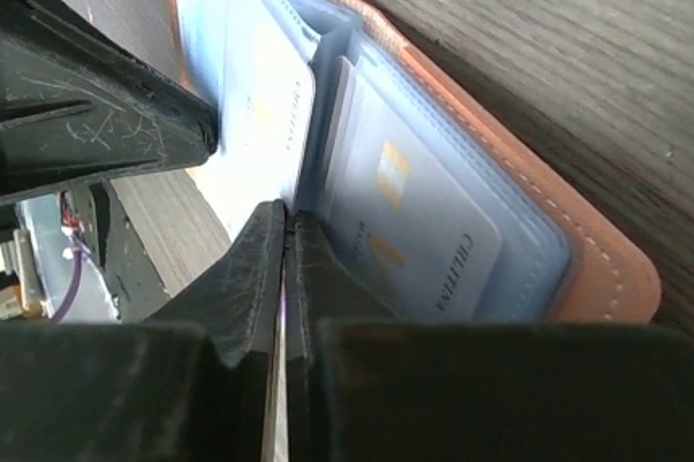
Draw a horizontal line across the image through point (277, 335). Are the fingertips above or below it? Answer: above
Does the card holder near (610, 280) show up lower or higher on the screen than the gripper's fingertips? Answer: lower
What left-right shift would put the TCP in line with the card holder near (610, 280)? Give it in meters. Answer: 0.047 to the right
